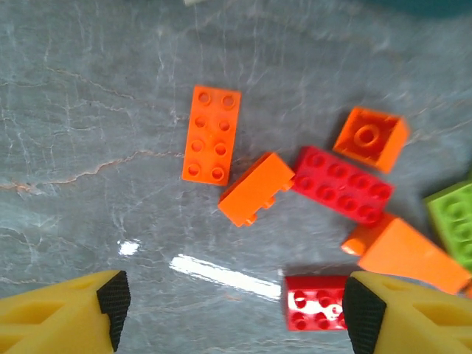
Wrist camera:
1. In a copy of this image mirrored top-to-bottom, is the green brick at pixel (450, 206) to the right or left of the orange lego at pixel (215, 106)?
right
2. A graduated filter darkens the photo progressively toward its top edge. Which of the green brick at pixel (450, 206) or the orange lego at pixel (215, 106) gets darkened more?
the orange lego
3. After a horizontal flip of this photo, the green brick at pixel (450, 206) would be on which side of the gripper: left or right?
left
